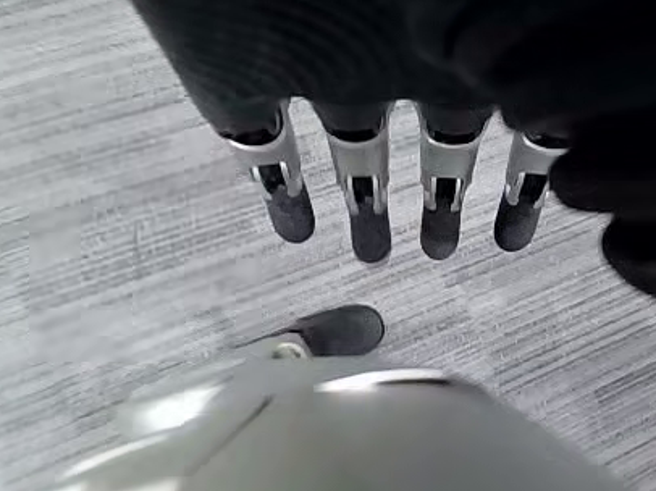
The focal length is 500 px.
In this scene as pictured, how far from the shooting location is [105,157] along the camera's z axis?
1.854 ft

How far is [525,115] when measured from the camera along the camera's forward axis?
67 millimetres

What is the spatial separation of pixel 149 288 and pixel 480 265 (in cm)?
35.1

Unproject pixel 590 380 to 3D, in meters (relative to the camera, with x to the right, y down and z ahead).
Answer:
(0.299, 0.152, 0.530)

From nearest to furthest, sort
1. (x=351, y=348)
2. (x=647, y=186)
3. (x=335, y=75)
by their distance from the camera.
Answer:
(x=647, y=186)
(x=335, y=75)
(x=351, y=348)

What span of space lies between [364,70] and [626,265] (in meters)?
0.051

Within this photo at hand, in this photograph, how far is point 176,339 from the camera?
532 mm

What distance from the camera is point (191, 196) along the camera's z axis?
559 mm

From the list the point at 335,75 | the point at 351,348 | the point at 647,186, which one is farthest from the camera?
the point at 351,348

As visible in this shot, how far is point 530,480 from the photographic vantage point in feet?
0.454

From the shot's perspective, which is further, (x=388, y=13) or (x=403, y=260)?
(x=403, y=260)

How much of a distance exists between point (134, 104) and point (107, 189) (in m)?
0.093

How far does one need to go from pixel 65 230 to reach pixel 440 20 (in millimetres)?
556

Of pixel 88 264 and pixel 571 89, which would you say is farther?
pixel 88 264

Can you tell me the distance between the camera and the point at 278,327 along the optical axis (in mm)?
535

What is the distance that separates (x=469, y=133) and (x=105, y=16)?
22.06 inches

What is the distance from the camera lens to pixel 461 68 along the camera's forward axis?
6.9cm

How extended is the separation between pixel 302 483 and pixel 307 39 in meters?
0.111

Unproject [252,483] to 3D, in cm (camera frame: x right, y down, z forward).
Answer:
(-2.2, 7.0, 14.6)

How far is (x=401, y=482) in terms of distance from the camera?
0.415ft

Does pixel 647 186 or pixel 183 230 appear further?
pixel 183 230

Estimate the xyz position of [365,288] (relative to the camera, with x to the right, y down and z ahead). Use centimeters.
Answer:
(4.1, 4.7, 54.7)

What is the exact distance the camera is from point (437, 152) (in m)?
0.145
